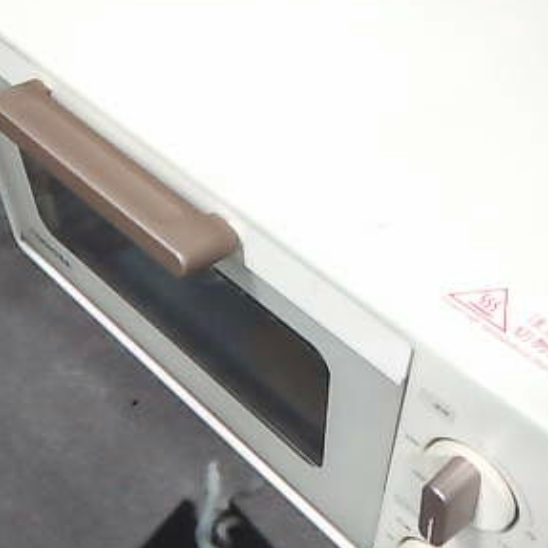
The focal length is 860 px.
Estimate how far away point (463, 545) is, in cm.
31.0
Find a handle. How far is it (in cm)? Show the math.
Position in the image: (109, 176)
Edge pixels: (88, 203), (124, 154)
Apparent span = √((124 − 88)² + (203 − 154)²) = 61 px
Physical span ≈ 2.5 cm
Depth = focal length × physical span / apparent span = 860 × 2.5 / 61 = 35.2 cm
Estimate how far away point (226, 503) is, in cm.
44.7
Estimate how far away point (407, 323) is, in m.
0.269
